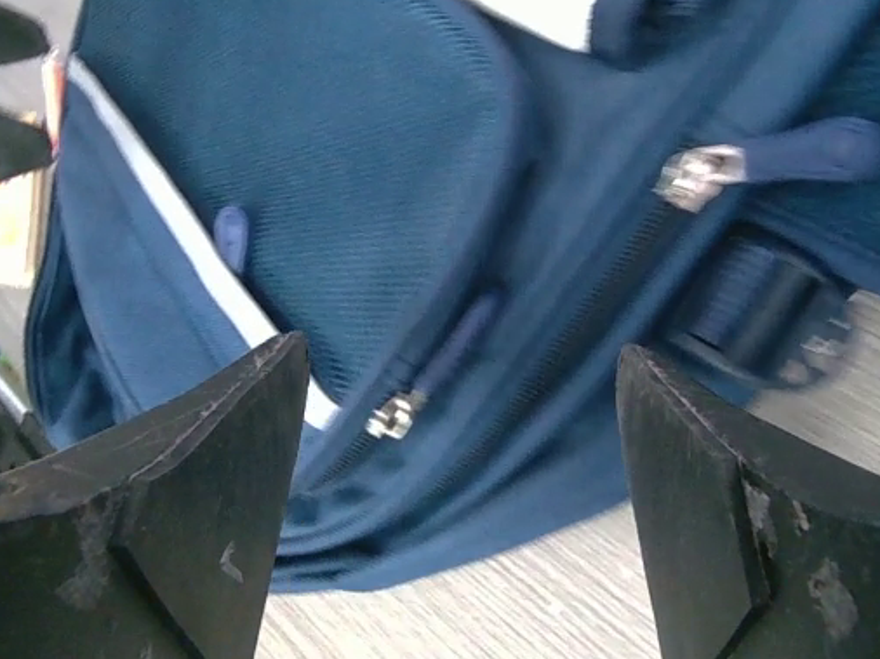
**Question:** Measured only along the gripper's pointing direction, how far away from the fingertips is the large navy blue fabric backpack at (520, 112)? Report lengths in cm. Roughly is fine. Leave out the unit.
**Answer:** 6

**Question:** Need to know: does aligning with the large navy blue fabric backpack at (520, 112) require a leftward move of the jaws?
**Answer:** No.

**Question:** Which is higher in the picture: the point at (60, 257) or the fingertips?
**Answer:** The point at (60, 257).

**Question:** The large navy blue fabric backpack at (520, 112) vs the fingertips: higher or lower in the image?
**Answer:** Higher.

